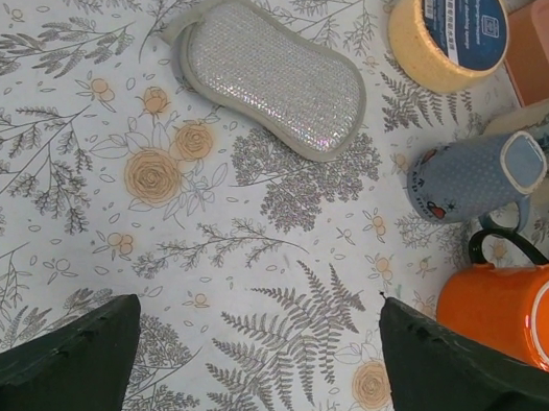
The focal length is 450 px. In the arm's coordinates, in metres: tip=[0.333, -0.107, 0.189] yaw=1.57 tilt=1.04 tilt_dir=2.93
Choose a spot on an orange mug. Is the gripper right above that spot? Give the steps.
Orange mug: pixel (517, 308)
Where the gripper would land: (173, 304)
Gap right in the picture: about 0.234 m
Gap up in the picture: about -0.001 m
Picture right, in the arm's axes = (cos(yaw), sin(yaw)) = (cos(1.57), sin(1.57)) = (0.001, 1.000)
Picture up, in the arm's axes = (-sin(yaw), cos(yaw)) = (-1.000, 0.001)
Move = gap right * picture right + gap up * picture up = 0.234 * (0.001, 1.000) + (-0.001) * (-1.000, 0.001) = (0.001, 0.234) m
Goal = tip + move = (0.333, -0.107) + (0.001, 0.234) = (0.334, 0.127) m
Distance to move = sqrt(0.001^2 + 0.234^2) = 0.234 m
Lined up (within 0.02 m)? 0.234 >= 0.02, so no
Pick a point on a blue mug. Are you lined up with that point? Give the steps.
Blue mug: pixel (480, 174)
Where the gripper would land: (173, 304)
Gap right in the picture: about 0.210 m
Gap up in the picture: about 0.096 m
Picture right, in the arm's axes = (cos(yaw), sin(yaw)) = (cos(1.57), sin(1.57)) = (0.001, 1.000)
Picture up, in the arm's axes = (-sin(yaw), cos(yaw)) = (-1.000, 0.001)
Move = gap right * picture right + gap up * picture up = 0.210 * (0.001, 1.000) + 0.096 * (-1.000, 0.001) = (-0.096, 0.210) m
Goal = tip + move = (0.333, -0.107) + (-0.096, 0.210) = (0.237, 0.103) m
Distance to move = sqrt((-0.096)^2 + 0.210^2) = 0.231 m
Lined up (within 0.02 m)? 0.231 >= 0.02, so no
